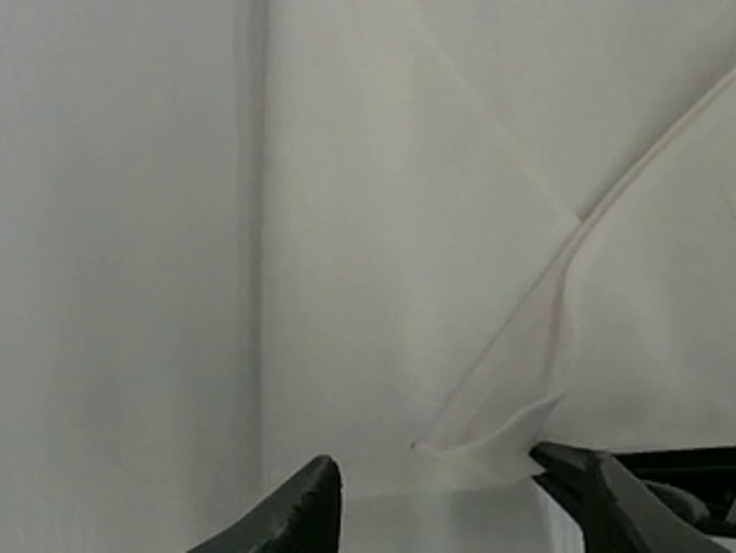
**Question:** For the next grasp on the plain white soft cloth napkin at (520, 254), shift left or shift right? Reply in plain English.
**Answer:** Pretty sure it's right.

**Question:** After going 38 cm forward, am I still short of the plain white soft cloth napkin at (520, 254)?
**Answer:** No.

